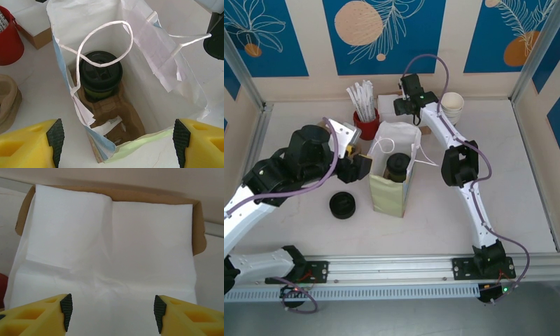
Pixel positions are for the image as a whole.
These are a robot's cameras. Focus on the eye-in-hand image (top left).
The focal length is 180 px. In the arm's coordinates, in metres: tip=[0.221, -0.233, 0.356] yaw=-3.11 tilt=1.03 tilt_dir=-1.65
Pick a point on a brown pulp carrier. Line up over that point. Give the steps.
Brown pulp carrier: at (122, 123)
Where the gripper would land: (90, 165)
Gap right in the picture ≈ 0.069 m
Gap up in the picture ≈ 0.083 m
Picture right, in the arm's axes = (cos(yaw), sin(yaw)) = (cos(-3.11), sin(-3.11)) = (-1.000, -0.032)
Picture up, in the arm's axes = (-sin(yaw), cos(yaw)) = (0.032, -1.000)
Move = gap right × picture right + gap up × picture up = 0.069 × (-1.000, -0.032) + 0.083 × (0.032, -1.000) = (-0.066, -0.085) m
New position = tip + move = (0.221, -0.233) + (-0.066, -0.085) = (0.155, -0.318) m
Length of the move = √((-0.066)² + (-0.085)²) = 0.108 m
Lined up before moving (within 0.02 m)? 0.108 ≥ 0.02, so no
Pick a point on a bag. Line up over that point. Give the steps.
Bag: at (161, 64)
Where the gripper would land: (90, 165)
Gap right in the picture ≈ 0.080 m
Gap up in the picture ≈ 0.109 m
Picture right, in the arm's axes = (cos(yaw), sin(yaw)) = (cos(-3.11), sin(-3.11)) = (-1.000, -0.032)
Picture up, in the arm's axes = (-sin(yaw), cos(yaw)) = (0.032, -1.000)
Move = gap right × picture right + gap up × picture up = 0.080 × (-1.000, -0.032) + 0.109 × (0.032, -1.000) = (-0.077, -0.112) m
New position = tip + move = (0.221, -0.233) + (-0.077, -0.112) = (0.144, -0.345) m
Length of the move = √((-0.077)² + (-0.112)²) = 0.136 m
Lined up before moving (within 0.02 m)? 0.136 ≥ 0.02, so no
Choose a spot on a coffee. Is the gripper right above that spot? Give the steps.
Coffee: at (100, 75)
Where the gripper would land: (90, 165)
Gap right in the picture ≈ 0.006 m
Gap up in the picture ≈ 0.143 m
Picture right, in the arm's axes = (cos(yaw), sin(yaw)) = (cos(-3.11), sin(-3.11)) = (-1.000, -0.032)
Picture up, in the arm's axes = (-sin(yaw), cos(yaw)) = (0.032, -1.000)
Move = gap right × picture right + gap up × picture up = 0.006 × (-1.000, -0.032) + 0.143 × (0.032, -1.000) = (-0.001, -0.143) m
New position = tip + move = (0.221, -0.233) + (-0.001, -0.143) = (0.220, -0.376) m
Length of the move = √((-0.001)² + (-0.143)²) = 0.143 m
Lined up (within 0.02 m)? 0.143 ≥ 0.02, so no
